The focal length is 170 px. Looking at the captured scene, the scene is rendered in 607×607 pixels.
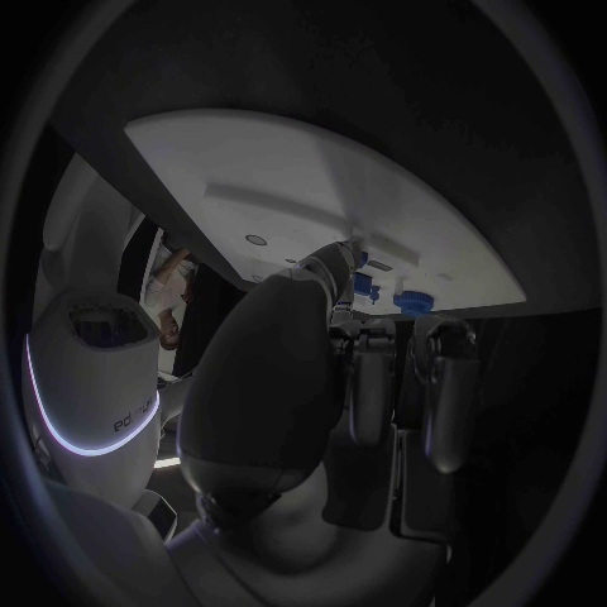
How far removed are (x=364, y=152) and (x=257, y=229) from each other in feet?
0.321

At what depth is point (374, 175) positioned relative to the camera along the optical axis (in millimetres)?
70

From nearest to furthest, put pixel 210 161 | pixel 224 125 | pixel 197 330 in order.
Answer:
pixel 224 125 < pixel 210 161 < pixel 197 330

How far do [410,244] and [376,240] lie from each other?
0.025 metres

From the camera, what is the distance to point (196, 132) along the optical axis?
61 mm

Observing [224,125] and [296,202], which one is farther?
[296,202]

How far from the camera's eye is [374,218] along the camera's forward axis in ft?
0.319

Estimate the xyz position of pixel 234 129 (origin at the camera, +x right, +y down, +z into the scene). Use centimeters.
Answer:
(-3.4, -6.5, 6.1)

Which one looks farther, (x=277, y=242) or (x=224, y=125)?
(x=277, y=242)

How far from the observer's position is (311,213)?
10.8 centimetres

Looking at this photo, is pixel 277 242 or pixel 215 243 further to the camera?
pixel 215 243

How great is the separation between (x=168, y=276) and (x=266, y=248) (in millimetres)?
1384

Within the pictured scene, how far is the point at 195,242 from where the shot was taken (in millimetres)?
257

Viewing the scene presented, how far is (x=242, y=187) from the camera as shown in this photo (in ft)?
0.328

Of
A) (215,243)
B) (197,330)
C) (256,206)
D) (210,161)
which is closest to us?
(210,161)

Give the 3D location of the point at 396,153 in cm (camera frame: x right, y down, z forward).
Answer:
(4.1, -5.5, 6.1)

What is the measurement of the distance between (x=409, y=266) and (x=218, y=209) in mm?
160

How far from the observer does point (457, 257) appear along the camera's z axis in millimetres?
97

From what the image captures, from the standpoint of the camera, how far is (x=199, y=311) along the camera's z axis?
48.93 inches

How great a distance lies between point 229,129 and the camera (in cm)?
6.1

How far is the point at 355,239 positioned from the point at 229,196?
9.4cm

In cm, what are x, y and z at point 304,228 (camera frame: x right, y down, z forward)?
(-0.2, -4.3, 11.9)
